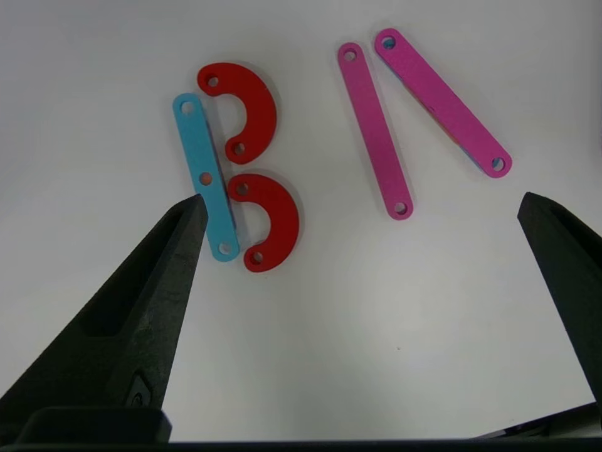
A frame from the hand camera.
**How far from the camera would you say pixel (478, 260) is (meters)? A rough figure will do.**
It's roughly 0.29 m from the lens.

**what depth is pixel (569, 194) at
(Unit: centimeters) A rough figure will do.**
About 27 cm from the camera.

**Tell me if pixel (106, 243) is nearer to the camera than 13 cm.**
No

